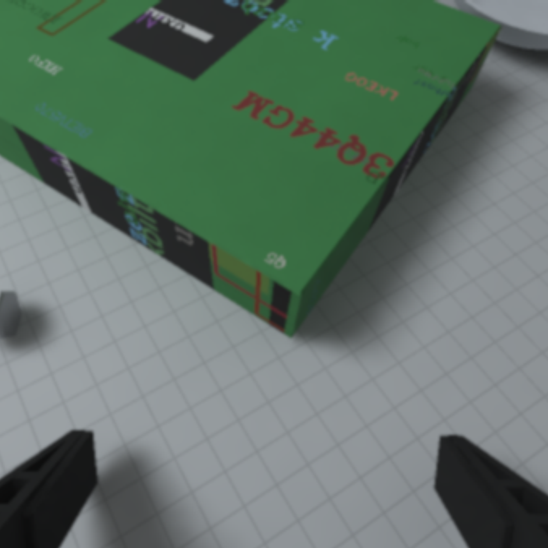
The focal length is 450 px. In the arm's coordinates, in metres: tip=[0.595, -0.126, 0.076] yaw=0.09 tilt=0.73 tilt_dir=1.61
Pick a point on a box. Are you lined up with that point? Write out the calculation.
Box: at (211, 120)
Spot straight below the gripper: (262, 465)
Error right in the picture ≈ -0.021 m
Error up in the picture ≈ 0.114 m
Picture right, in the arm's axes = (cos(yaw), sin(yaw)) = (cos(0.09), sin(0.09)) = (0.996, 0.090)
Picture up, in the arm's axes = (-sin(yaw), cos(yaw)) = (-0.090, 0.996)
Move = error right * picture right + error up * picture up = -0.021 * (0.996, 0.090) + 0.114 * (-0.090, 0.996) = (-0.031, 0.112) m
New position = tip + move = (0.595, -0.126) + (-0.031, 0.112) = (0.564, -0.014) m
Length of the move = sqrt((-0.031)^2 + 0.112^2) = 0.116 m
Lined up (within 0.02 m)? 0.116 >= 0.02, so no
